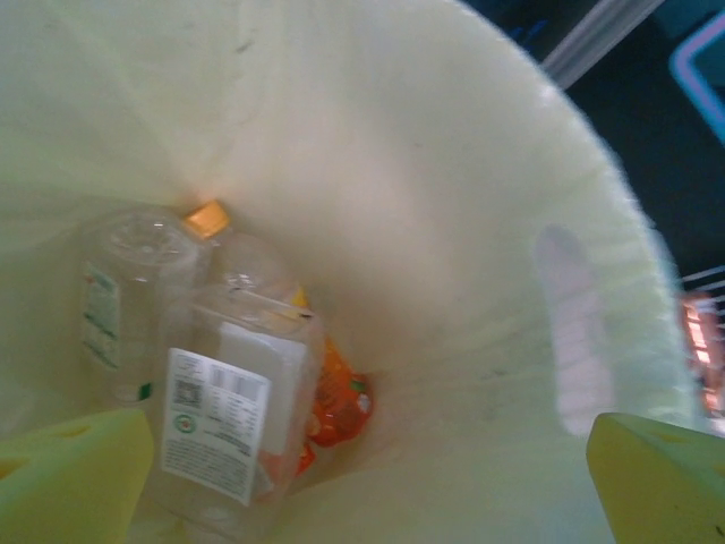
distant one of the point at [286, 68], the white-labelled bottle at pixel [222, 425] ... the white-labelled bottle at pixel [222, 425]
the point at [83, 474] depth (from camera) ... 7 cm
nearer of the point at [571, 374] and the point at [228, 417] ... the point at [571, 374]
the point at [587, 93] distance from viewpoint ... 58 cm
